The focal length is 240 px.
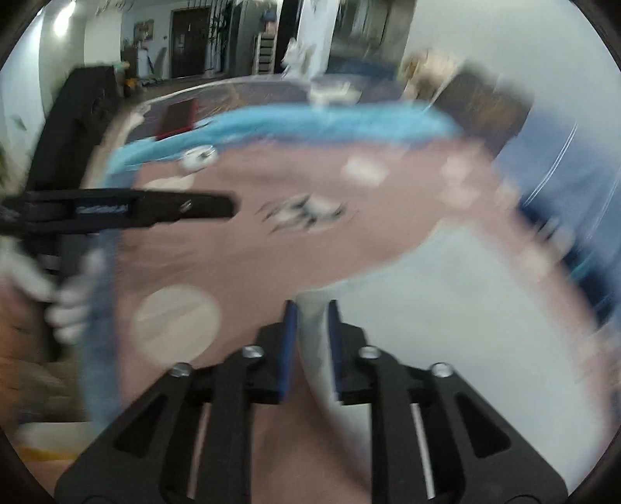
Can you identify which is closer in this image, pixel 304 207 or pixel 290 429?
pixel 290 429

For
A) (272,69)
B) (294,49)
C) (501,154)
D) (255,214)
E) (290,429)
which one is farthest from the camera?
(272,69)

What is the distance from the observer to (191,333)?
5.91 inches

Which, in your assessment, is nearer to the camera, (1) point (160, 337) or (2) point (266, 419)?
(2) point (266, 419)

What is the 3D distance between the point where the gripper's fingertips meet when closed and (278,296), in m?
0.063

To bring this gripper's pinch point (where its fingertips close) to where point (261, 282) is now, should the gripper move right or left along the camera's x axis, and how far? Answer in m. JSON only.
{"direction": "left", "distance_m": 0.042}

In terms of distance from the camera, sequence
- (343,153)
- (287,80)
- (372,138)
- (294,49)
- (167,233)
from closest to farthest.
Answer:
1. (167,233)
2. (343,153)
3. (372,138)
4. (287,80)
5. (294,49)

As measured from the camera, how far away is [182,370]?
63 millimetres

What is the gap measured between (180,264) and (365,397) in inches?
7.43

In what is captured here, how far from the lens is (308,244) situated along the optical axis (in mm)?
233

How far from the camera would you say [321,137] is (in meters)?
0.431

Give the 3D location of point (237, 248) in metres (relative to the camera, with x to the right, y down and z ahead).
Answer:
(-0.070, 0.002, 0.220)

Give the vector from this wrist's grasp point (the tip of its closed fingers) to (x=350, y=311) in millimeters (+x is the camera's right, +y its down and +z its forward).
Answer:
(27, 11, 37)

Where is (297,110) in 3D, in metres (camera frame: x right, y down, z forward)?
(-0.030, -0.290, 0.451)

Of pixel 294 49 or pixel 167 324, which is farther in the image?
pixel 294 49

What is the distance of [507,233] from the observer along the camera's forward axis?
0.306 metres

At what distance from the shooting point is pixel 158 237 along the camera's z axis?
205 millimetres

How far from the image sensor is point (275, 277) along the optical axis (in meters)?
0.200

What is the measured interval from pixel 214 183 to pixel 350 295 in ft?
0.735

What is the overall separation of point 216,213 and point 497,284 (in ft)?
0.938

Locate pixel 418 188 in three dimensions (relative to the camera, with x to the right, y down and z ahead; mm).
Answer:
(183, -98, 366)

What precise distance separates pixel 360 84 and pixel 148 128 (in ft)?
2.267

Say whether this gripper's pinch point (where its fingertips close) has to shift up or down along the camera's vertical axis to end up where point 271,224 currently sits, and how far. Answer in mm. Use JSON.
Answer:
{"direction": "up", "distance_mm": 59}

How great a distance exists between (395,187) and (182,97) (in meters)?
0.558

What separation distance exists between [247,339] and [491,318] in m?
0.224

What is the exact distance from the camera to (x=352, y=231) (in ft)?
0.837

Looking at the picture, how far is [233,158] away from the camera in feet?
1.086
